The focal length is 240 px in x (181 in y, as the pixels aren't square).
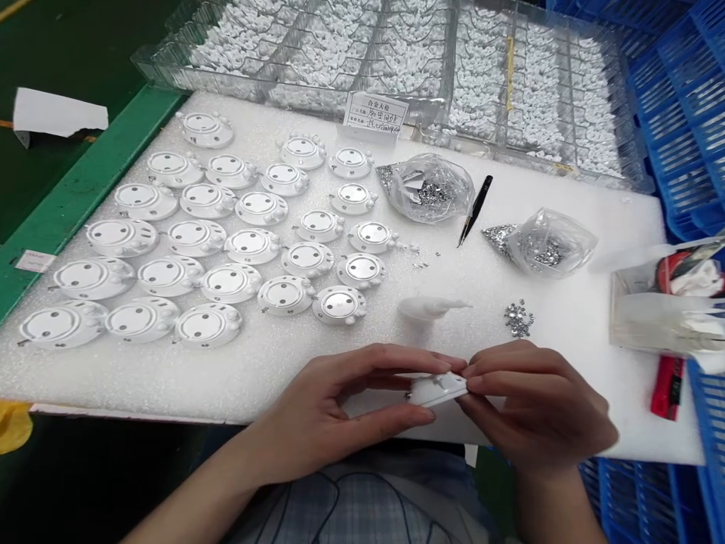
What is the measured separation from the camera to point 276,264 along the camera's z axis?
0.726 feet

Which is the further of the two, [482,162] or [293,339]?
[482,162]

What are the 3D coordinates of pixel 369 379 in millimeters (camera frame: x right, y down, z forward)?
(5, 103, 172)

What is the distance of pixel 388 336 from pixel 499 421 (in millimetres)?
104

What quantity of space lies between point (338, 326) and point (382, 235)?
113 millimetres

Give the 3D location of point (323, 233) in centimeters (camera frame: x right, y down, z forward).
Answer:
(-3.4, -4.6, 22.1)

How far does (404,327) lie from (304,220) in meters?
0.152

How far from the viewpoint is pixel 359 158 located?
24.5 cm

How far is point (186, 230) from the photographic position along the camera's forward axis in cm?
20.9

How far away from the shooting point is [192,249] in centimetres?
20.8

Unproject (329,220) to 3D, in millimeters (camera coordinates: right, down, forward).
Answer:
(-28, -62, 221)

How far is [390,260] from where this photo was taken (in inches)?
9.03

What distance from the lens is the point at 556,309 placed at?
0.222m

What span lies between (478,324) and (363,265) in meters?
0.128

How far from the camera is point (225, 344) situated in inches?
7.86

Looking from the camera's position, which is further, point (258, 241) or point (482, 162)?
point (482, 162)

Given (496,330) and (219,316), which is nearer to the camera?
(219,316)

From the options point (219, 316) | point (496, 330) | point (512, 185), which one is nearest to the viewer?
point (219, 316)

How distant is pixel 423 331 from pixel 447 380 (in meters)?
0.082

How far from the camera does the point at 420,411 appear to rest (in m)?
0.121

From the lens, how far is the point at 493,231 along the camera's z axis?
23.8cm

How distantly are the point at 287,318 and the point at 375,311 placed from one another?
0.074m

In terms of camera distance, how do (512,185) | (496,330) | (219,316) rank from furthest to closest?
(512,185)
(496,330)
(219,316)
